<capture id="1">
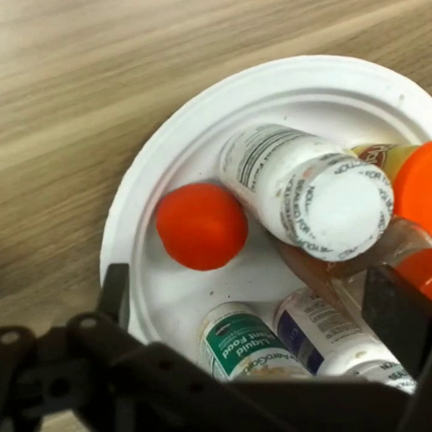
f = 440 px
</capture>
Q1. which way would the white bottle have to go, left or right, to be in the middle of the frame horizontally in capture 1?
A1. Left.

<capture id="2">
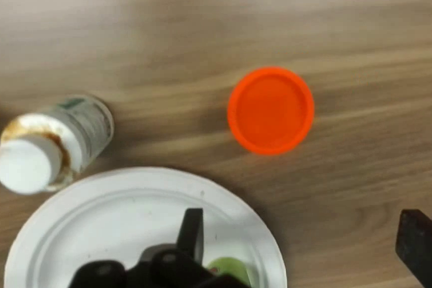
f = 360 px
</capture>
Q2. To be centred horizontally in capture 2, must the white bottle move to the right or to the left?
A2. Right.

